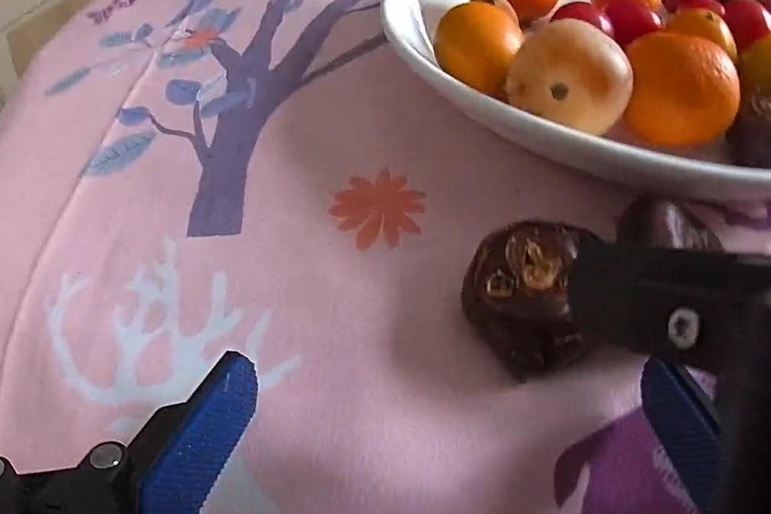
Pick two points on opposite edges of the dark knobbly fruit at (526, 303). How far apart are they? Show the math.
True size ≈ 4.3 cm
Edges: (522, 380), (531, 220)
Size in the image = sqrt((531 - 522)^2 + (380 - 220)^2) = 160 px
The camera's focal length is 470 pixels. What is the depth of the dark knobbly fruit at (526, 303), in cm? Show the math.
Distance from the camera = focal length * true size / size in the image = 470 * 4.3 / 160 = 12.6 cm
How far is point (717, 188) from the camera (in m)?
0.121
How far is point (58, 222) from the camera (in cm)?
16.1
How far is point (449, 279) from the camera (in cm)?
14.3
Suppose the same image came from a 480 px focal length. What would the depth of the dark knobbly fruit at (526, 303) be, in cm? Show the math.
Distance from the camera = focal length * true size / size in the image = 480 * 4.3 / 160 = 12.9 cm
